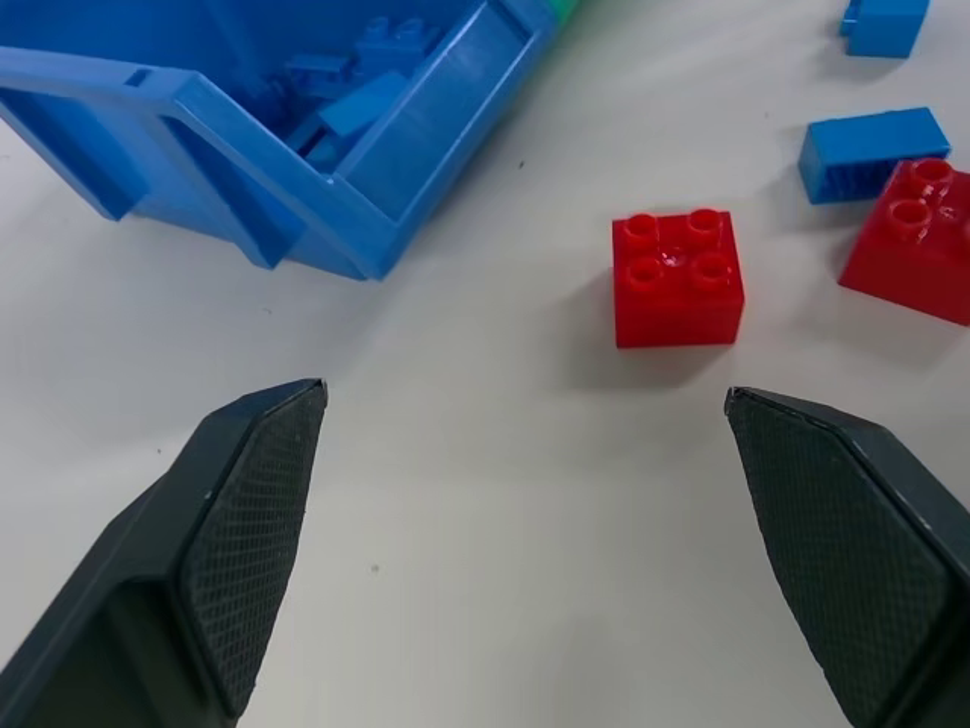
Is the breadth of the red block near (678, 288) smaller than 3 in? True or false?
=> True.
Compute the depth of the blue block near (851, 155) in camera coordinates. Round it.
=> 7 in.
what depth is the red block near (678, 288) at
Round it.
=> 6 in.
